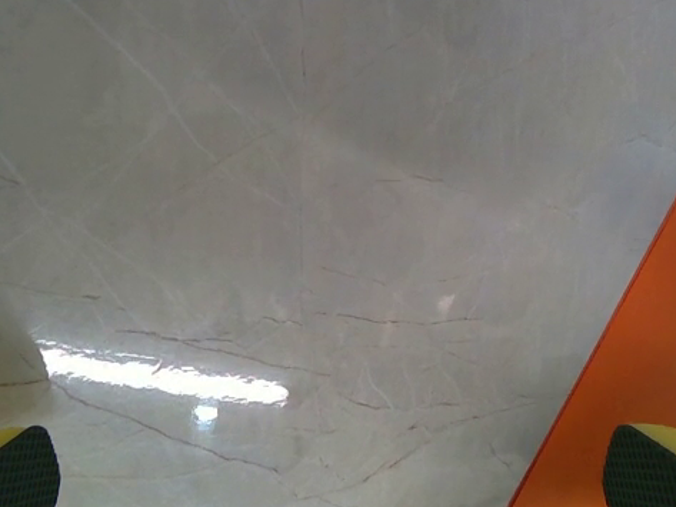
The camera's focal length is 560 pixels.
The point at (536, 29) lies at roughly 12 cm from the camera.
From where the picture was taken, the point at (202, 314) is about 11 cm away.
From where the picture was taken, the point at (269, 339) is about 12 cm away.
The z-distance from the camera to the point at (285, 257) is 11 cm.
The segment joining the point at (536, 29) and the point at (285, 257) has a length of 7 cm.
